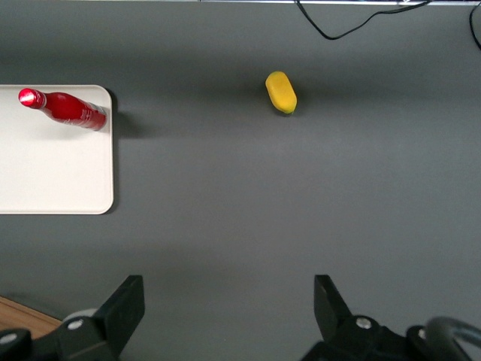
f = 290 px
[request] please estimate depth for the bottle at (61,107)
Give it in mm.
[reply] 470 millimetres.
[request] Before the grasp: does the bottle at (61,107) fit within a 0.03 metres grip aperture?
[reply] Nope.
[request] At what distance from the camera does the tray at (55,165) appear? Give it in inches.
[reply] 23.9 inches.
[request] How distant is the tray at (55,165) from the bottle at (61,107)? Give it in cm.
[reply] 18.9 centimetres.
